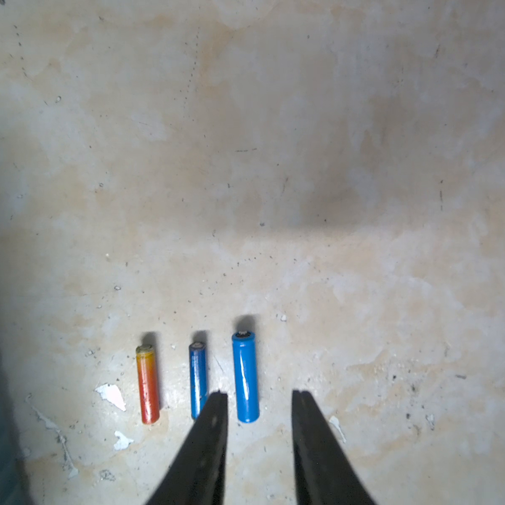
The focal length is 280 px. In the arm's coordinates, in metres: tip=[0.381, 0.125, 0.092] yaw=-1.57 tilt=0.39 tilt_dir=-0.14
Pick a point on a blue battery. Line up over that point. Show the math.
Blue battery: at (243, 341)
Where the gripper would land: (240, 329)
Error right in the picture ≈ 0.002 m
Error up in the picture ≈ -0.004 m
Picture right, in the arm's axes = (cos(yaw), sin(yaw)) = (cos(-1.57), sin(-1.57)) = (0.001, -1.000)
Picture up, in the arm's axes = (-sin(yaw), cos(yaw)) = (1.000, 0.001)
Move = error right × picture right + error up × picture up = 0.002 × (0.001, -1.000) + (-0.004) × (1.000, 0.001) = (-0.004, -0.002) m
New position = tip + move = (0.381, 0.125) + (-0.004, -0.002) = (0.377, 0.123) m
Distance to move = √((-0.004)² + (-0.002)²) = 0.004 m
Lined up before the move (within 0.02 m)? 0.004 < 0.02, so yes
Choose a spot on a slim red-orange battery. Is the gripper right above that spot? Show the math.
Slim red-orange battery: at (145, 353)
Where the gripper would land: (240, 329)
Error right in the picture ≈ -0.055 m
Error up in the picture ≈ -0.011 m
Picture right, in the arm's axes = (cos(yaw), sin(yaw)) = (cos(-1.57), sin(-1.57)) = (0.001, -1.000)
Picture up, in the arm's axes = (-sin(yaw), cos(yaw)) = (1.000, 0.001)
Move = error right × picture right + error up × picture up = -0.055 × (0.001, -1.000) + (-0.011) × (1.000, 0.001) = (-0.011, 0.055) m
New position = tip + move = (0.381, 0.125) + (-0.011, 0.055) = (0.370, 0.180) m
Distance to move = √((-0.011)² + 0.055²) = 0.056 m
Lined up (within 0.02 m)? 0.056 ≥ 0.02, so no
